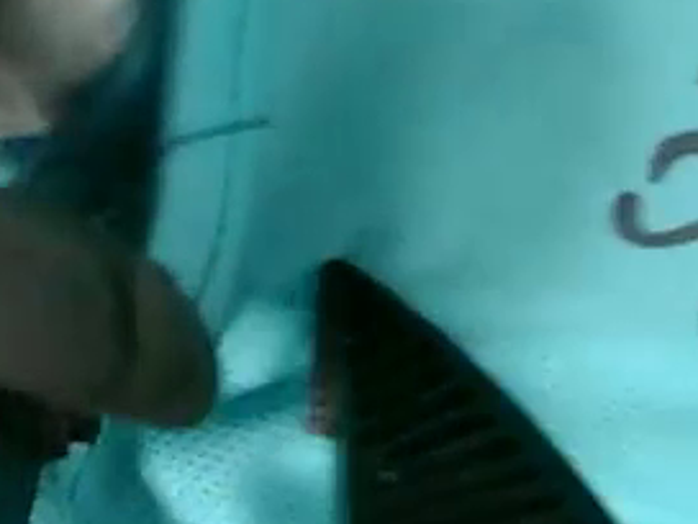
Query: Next, the distance between the spot at x=116, y=42 and the spot at x=309, y=206. (in meters)
Result: 0.027
Query: The spot at x=375, y=384 is how far from the camera in meters?
Result: 0.108
Query: Depth estimate for the spot at x=160, y=512, please. (in meters)
Result: 0.140
